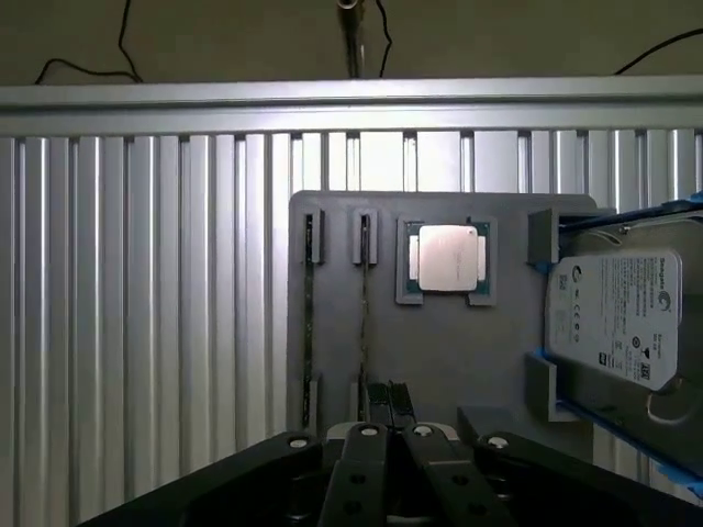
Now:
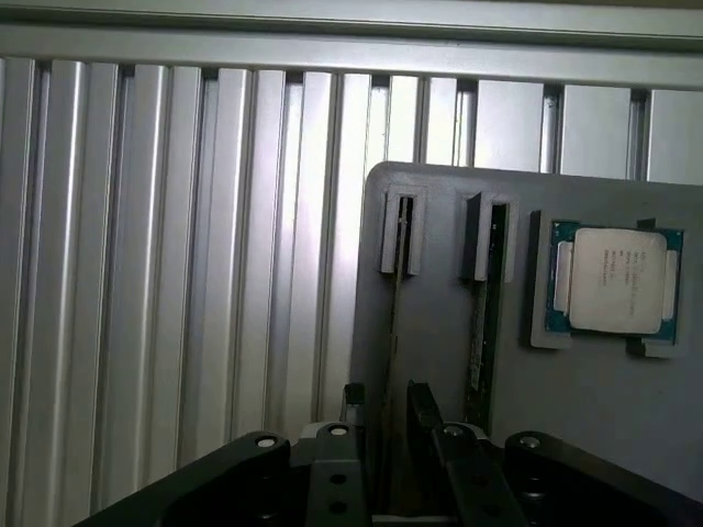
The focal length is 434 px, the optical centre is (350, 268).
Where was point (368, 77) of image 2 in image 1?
[287, 135]
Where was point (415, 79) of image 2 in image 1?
[319, 134]
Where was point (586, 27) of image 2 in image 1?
[427, 93]
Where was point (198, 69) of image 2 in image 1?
[176, 137]
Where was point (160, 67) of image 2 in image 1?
[151, 137]
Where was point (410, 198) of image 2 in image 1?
[310, 215]
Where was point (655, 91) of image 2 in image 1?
[476, 132]
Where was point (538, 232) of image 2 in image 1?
[397, 230]
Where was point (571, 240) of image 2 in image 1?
[417, 234]
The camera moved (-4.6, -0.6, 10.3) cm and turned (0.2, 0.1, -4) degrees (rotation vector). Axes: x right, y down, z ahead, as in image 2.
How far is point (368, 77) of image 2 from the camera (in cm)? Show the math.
Match in image 1: (287, 135)
Lens distortion: small
With the camera's turn undone = (287, 135) rotated by (-0.2, -0.1, 4) degrees = (296, 133)
Shift in x = 296 - 368 = -72 px
Pixels from centre = 296 - 350 = -54 px
Depth = (focal length * move right - pixels from centre * move ahead) / shift = (434 * (-4.6) - (-54) * 10.3) / (-72) = (-1996.4 - (-556.2)) / (-72) = -1440.2 / (-72) = 20.0 cm
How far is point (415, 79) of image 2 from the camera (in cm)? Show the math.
Match in image 1: (319, 134)
Lens distortion: small
With the camera's turn undone = (319, 134) rotated by (-0.2, -0.1, 4) degrees = (328, 134)
Shift in x = 328 - 415 = -87 px
Pixels from centre = 328 - 350 = -22 px
Depth = (focal length * move right - pixels from centre * move ahead) / shift = (434 * (-4.6) - (-22) * 10.3) / (-87) = (-1996.4 - (-226.6)) / (-87) = -1769.8 / (-87) = 20.3 cm
